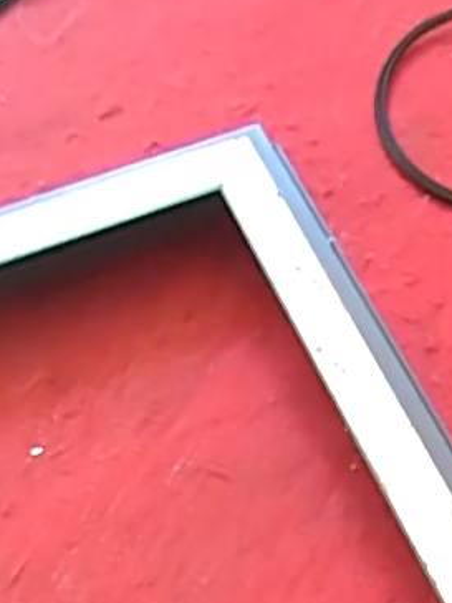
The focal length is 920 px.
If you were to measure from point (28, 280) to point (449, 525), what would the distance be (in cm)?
32.8

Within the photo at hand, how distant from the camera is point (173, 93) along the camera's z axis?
0.761 meters

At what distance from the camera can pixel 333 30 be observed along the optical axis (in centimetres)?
80.7

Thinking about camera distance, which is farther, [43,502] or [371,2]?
[371,2]

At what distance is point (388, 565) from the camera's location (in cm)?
52.9

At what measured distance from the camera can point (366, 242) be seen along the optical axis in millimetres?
677

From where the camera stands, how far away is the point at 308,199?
2.268 ft

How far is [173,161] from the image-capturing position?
63.4cm

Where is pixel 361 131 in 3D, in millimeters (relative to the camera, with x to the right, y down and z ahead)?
(107, -131, 735)

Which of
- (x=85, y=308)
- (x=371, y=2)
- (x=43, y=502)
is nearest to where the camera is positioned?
(x=43, y=502)

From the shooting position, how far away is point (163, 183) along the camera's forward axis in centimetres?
63.0

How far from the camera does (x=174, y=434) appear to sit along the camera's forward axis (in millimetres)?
592

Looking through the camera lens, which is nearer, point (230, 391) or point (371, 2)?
point (230, 391)

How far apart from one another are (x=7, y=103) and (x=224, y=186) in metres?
0.242

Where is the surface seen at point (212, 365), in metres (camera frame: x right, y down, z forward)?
(-0.009, 0.044, 0.630)

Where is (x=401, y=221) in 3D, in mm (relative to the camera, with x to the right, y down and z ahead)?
(131, -58, 688)

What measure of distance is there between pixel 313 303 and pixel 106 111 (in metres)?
0.292

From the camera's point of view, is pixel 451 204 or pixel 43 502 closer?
pixel 43 502

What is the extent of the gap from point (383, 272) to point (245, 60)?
0.760 feet

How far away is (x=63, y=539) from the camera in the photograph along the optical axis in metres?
0.558

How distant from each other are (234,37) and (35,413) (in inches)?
14.65

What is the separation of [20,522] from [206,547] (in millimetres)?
117

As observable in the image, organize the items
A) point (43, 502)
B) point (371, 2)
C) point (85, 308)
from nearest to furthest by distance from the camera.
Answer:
point (43, 502) < point (85, 308) < point (371, 2)
